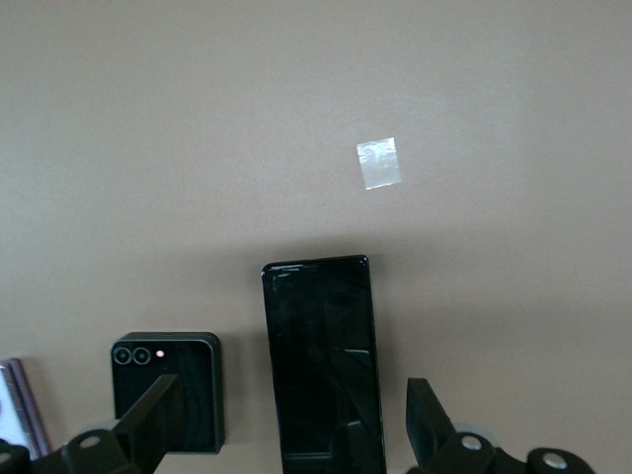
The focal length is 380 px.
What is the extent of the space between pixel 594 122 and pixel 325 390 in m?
0.246

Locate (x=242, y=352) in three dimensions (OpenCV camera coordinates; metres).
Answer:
(-0.054, 0.078, 0.269)

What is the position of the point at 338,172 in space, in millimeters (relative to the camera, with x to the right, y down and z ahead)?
(13, -45, 252)

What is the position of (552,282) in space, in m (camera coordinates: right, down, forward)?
(0.156, 0.028, 0.254)

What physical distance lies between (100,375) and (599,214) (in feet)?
1.189

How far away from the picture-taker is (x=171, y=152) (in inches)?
10.07

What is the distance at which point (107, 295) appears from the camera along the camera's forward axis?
10.57 inches

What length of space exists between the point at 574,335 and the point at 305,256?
0.190 meters

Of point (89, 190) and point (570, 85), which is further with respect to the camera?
point (89, 190)

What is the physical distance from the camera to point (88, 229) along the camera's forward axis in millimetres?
264

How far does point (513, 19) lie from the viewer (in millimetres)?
238

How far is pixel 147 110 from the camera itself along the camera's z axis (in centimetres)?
25.3

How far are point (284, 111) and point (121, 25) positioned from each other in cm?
12.0

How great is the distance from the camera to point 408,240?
25.5cm

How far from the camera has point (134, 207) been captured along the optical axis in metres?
0.261

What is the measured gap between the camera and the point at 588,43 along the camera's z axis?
23.8 centimetres

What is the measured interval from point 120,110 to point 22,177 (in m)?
0.085

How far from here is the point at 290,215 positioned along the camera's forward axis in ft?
0.844

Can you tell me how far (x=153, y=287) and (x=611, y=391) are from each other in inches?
12.74
